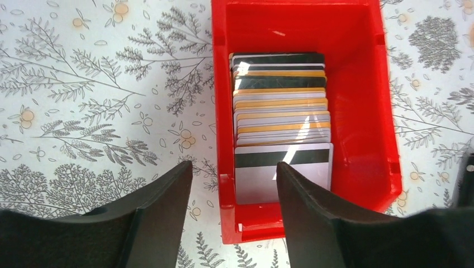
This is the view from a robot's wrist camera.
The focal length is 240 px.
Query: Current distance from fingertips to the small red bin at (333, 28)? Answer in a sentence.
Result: The small red bin at (333, 28) is located 13.5 cm from the end effector's fingertips.
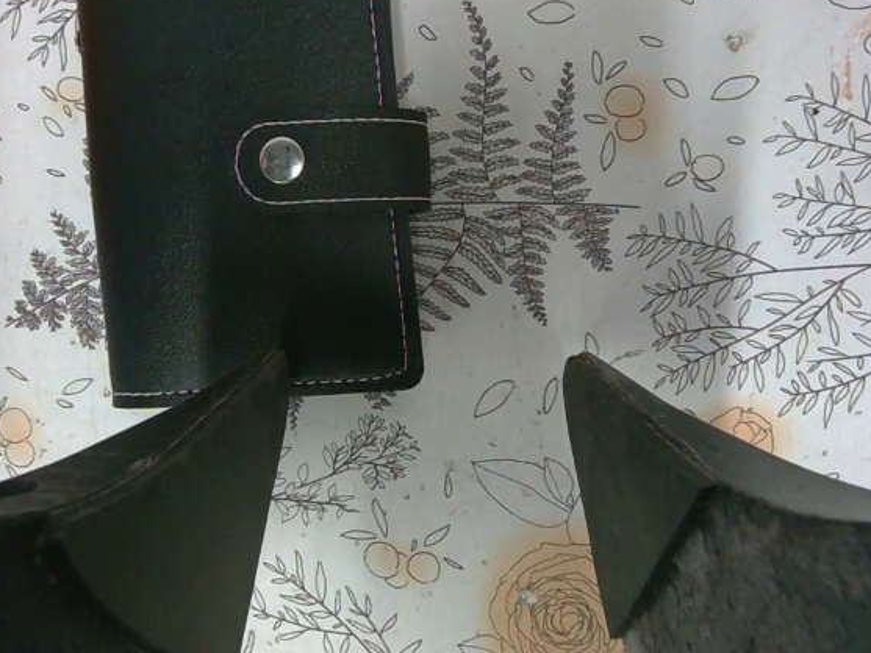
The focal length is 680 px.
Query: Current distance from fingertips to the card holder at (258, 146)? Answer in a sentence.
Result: The card holder at (258, 146) is located 6.0 cm from the end effector's fingertips.
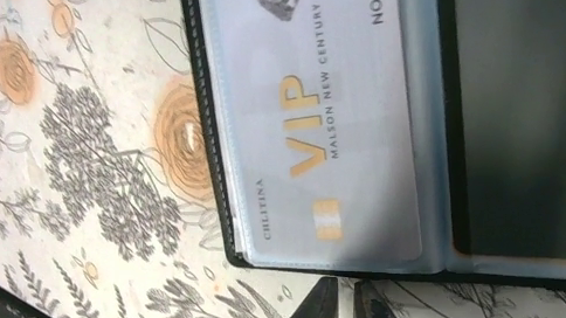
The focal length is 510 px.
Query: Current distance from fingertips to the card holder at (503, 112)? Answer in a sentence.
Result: The card holder at (503, 112) is located 6.8 cm from the end effector's fingertips.
